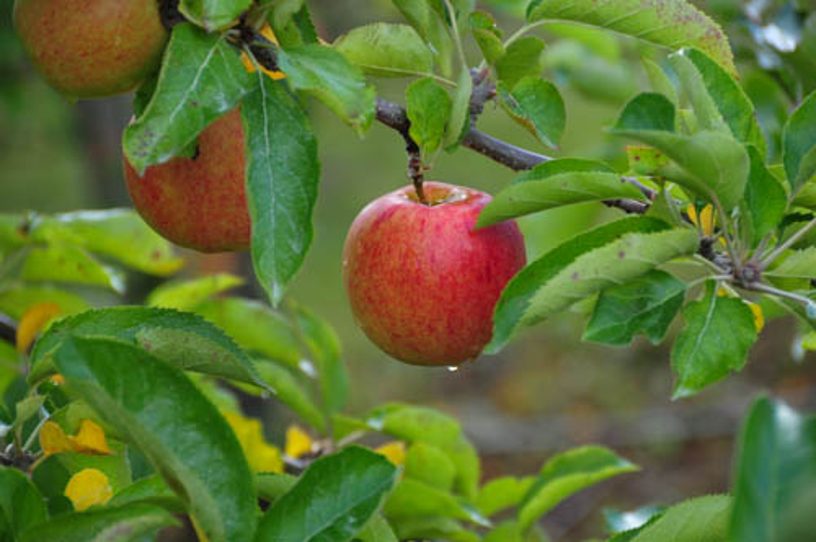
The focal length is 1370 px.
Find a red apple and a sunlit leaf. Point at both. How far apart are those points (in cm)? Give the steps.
Red apple: pixel (428, 273), depth ≈ 58.5 cm
Sunlit leaf: pixel (712, 342), depth ≈ 52.2 cm
Difference across the image ≈ 11.0 cm
Depth difference = 58.5 − 52.2 = 6.3 cm
Distance = √(difference across the image² + depth difference²) = √(11.0² + 6.3²) = 12.7 cm
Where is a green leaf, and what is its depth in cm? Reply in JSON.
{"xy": [154, 337], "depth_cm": 50.0}
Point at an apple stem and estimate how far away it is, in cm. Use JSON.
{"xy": [415, 167], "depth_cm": 58.9}
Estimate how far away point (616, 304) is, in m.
0.524
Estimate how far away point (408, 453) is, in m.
0.693
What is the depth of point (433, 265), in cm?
58.5
